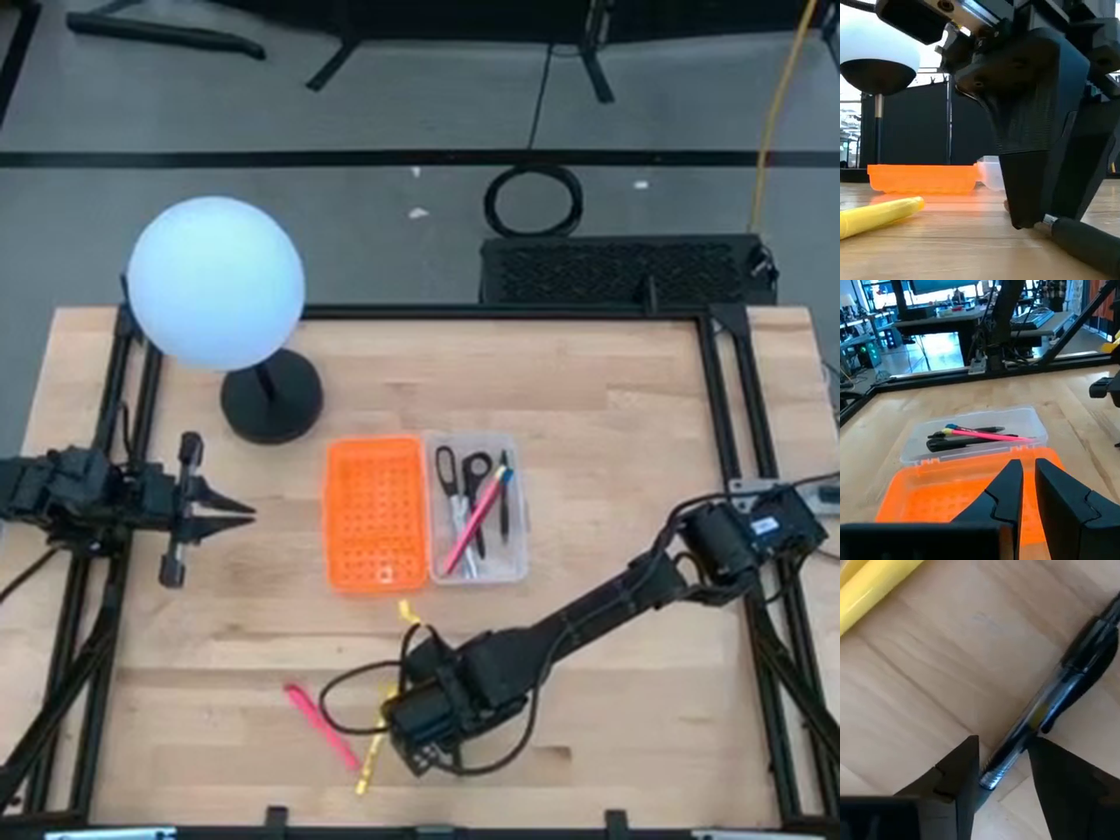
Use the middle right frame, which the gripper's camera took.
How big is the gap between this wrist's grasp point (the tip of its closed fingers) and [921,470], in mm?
271

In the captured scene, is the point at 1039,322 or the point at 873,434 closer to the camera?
the point at 873,434

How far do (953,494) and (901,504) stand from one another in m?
0.065

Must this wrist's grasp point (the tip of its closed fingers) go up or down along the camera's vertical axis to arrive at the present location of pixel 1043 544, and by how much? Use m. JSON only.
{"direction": "down", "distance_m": 0.104}

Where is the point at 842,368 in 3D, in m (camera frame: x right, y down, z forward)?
(-2.062, -0.778, 3.975)

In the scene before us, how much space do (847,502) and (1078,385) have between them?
0.529 meters

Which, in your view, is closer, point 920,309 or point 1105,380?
point 1105,380

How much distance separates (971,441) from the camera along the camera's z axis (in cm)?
41.3

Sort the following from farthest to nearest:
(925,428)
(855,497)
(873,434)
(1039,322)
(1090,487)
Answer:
(1039,322) → (873,434) → (925,428) → (855,497) → (1090,487)

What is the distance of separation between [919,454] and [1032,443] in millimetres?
184

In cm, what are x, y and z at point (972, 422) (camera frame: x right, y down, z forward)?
(-1.2, 0.5, 47.7)

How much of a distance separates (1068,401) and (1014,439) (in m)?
0.211

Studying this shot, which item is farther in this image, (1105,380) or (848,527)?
(1105,380)

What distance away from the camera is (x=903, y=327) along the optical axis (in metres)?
1.243

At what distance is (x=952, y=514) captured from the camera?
300 mm

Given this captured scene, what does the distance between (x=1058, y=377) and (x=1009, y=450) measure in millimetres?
404

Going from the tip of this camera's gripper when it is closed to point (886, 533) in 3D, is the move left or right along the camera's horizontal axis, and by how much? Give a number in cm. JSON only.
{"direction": "left", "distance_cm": 3.3}

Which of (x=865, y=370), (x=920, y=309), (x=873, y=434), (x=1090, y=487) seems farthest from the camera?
(x=865, y=370)

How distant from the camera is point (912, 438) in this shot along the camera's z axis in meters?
0.469

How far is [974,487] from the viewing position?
0.335m

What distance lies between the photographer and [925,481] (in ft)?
1.166

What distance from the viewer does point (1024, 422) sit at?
0.448 meters

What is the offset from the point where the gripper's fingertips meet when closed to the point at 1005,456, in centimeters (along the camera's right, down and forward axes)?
(1.6, 3.0, 23.8)

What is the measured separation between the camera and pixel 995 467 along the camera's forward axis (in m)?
0.351

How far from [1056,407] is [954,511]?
31.3cm

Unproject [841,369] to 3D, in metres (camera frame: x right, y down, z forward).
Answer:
(-2.002, -0.728, 3.839)

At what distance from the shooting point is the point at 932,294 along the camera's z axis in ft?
4.035
